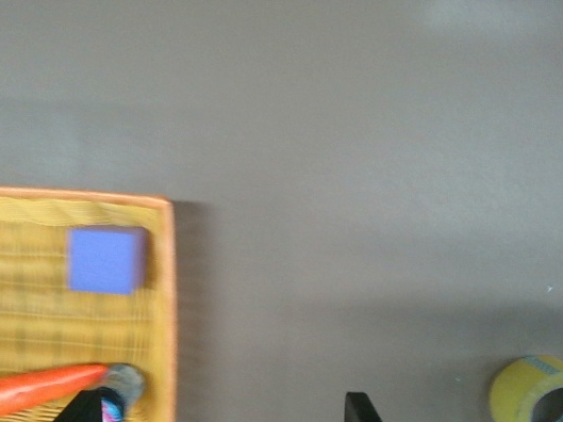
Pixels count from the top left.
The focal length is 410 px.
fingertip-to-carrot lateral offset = 247 mm left
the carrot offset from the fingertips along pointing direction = 276 mm
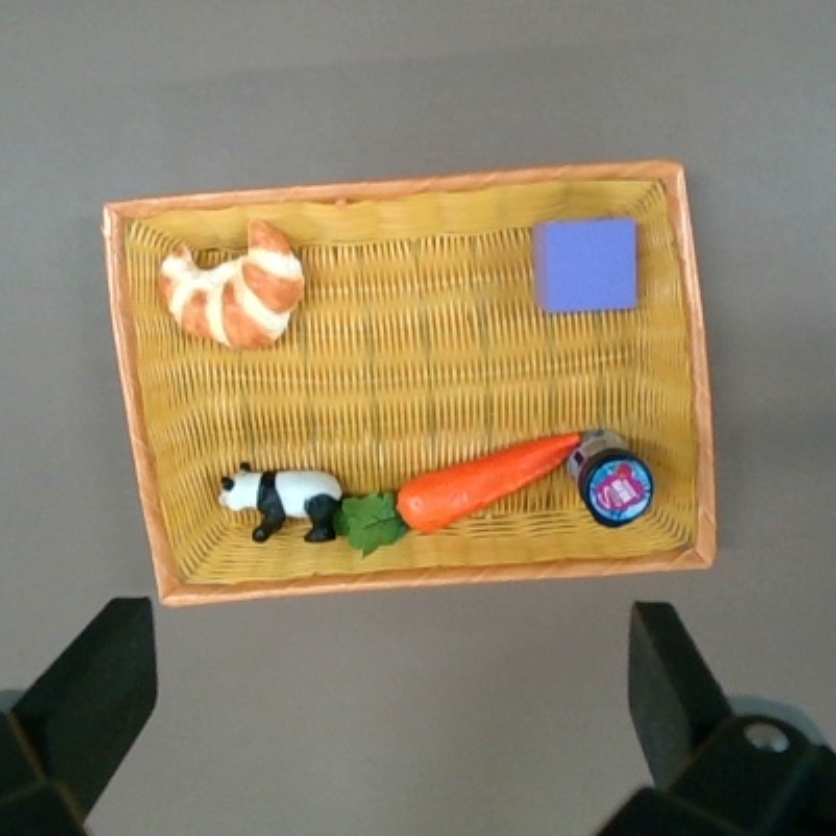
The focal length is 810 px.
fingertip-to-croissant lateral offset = 132 mm left
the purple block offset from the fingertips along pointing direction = 387 mm
